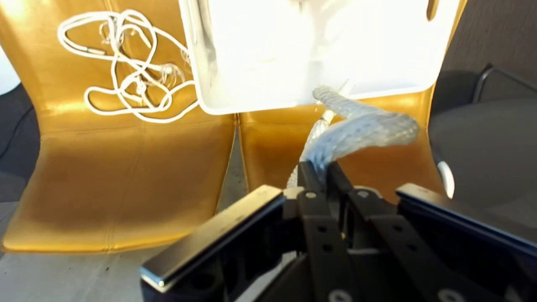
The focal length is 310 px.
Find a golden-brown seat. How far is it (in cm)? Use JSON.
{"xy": [122, 192], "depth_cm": 57.0}
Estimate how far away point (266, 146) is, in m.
0.65
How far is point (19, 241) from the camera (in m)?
0.49
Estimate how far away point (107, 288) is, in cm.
56.7
